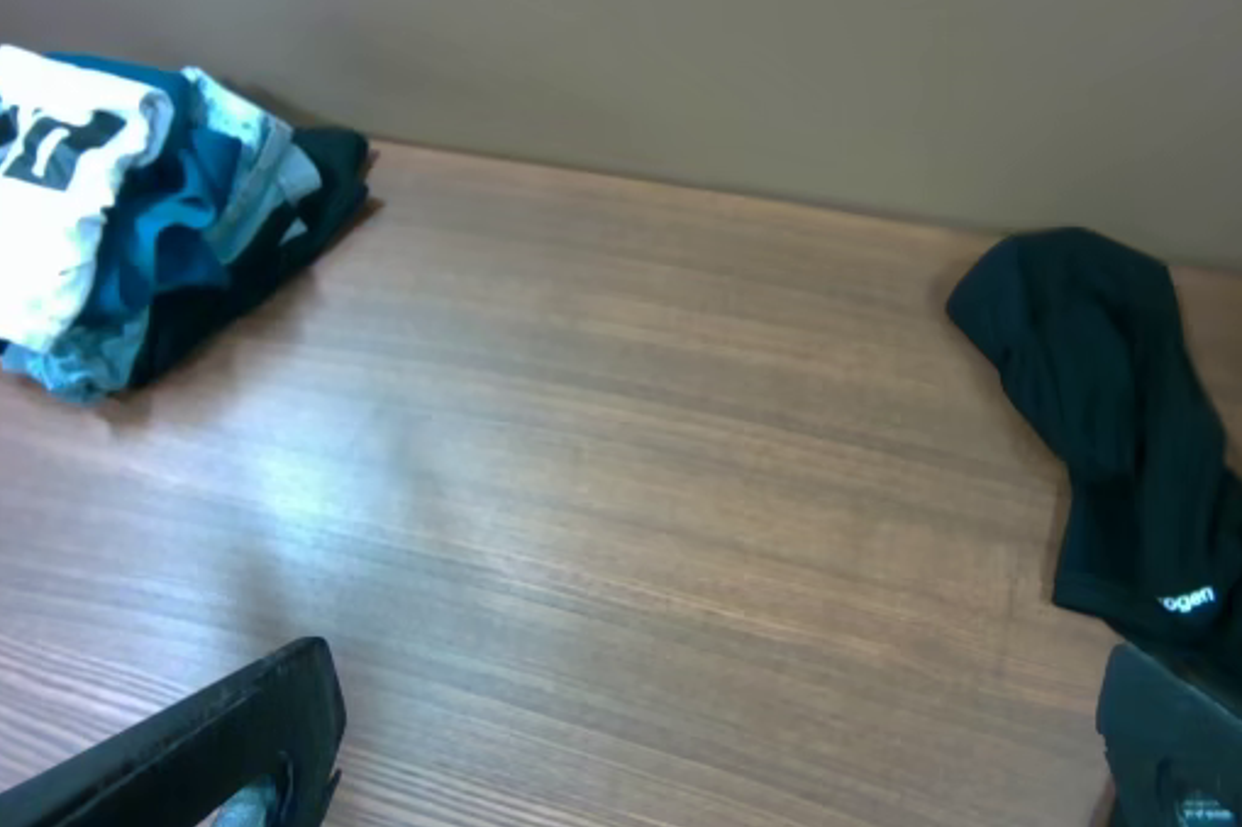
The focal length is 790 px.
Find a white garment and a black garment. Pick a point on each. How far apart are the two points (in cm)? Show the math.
White garment: pixel (91, 115), depth: about 59.3 cm
Black garment: pixel (193, 311), depth: about 62.3 cm
Difference across the image: about 15.6 cm
Depth difference = 62.3 - 59.3 = 3.0 cm
Straight-line distance = sqrt(difference across the image^2 + depth difference^2) = sqrt(15.6^2 + 3.0^2) = 15.9 cm
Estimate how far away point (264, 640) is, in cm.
51.2
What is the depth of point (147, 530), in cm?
55.5
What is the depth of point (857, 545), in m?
0.54
